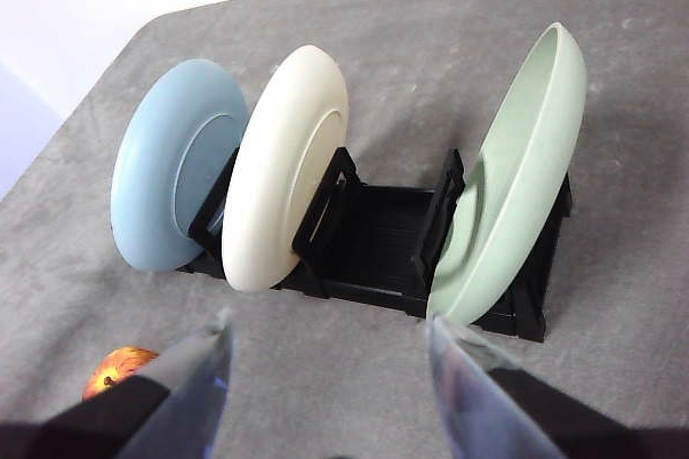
**Relative to the pale green plate at (x=514, y=180), is steering to the left a move toward or away from it?**
away from

**Suppose the picture is rotated 270 degrees counterclockwise. Is the blue plate at (x=187, y=126) then in the bottom or top half?**
top

**If the pale green plate at (x=514, y=180) swapped spots with whatever lies at the centre of the frame, would the pale green plate at (x=514, y=180) head right or left?**
left

